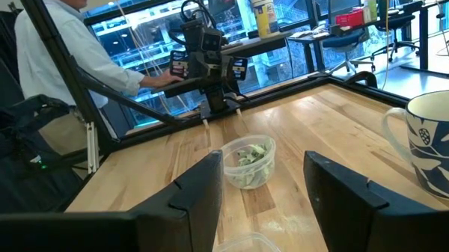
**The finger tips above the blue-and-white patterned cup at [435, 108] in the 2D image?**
No.

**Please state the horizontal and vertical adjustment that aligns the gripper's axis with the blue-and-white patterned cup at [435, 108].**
21.6 centimeters right, 3.3 centimeters down.

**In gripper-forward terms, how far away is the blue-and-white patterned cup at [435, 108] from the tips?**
17.3 centimeters.

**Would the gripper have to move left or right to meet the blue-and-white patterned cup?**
Right.

